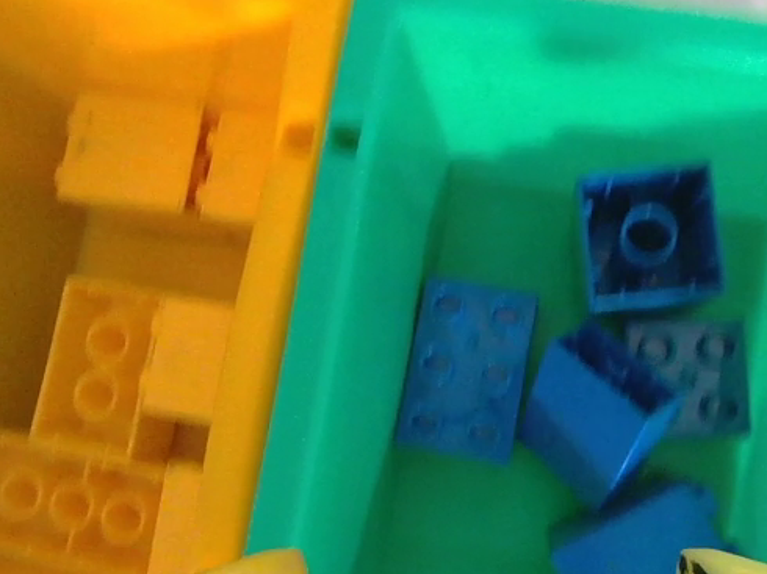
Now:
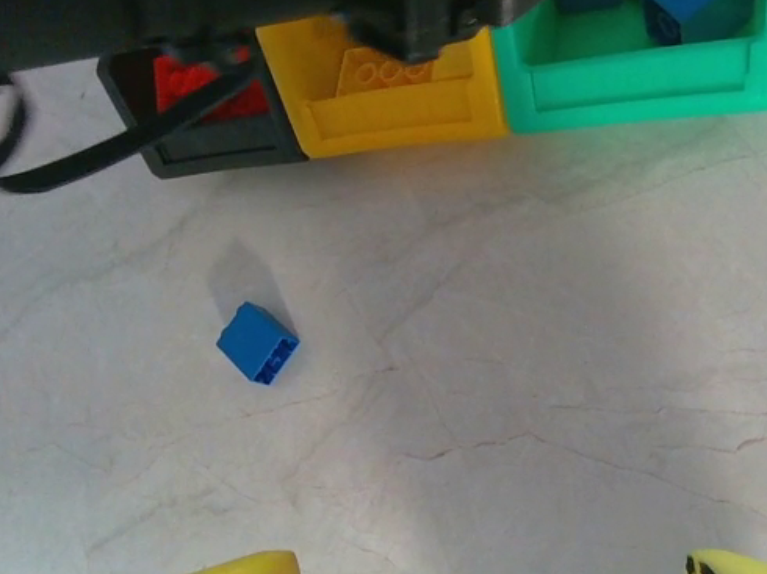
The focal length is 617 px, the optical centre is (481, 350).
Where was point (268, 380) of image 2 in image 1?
out of view
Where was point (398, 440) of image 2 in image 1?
out of view
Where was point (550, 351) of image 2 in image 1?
out of view
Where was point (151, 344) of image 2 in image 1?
out of view
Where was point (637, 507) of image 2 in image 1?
out of view
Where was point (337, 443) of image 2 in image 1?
out of view
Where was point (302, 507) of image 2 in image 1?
out of view
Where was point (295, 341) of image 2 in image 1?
out of view
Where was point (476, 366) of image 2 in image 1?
out of view
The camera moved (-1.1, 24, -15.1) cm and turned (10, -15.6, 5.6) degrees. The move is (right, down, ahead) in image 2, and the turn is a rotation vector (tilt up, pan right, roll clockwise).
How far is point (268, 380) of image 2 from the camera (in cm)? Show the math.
In image 1: out of view, so can't triangulate
Estimated depth ≈ 34.8 cm
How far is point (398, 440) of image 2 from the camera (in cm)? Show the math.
In image 1: out of view, so can't triangulate
Estimated depth ≈ 31.2 cm
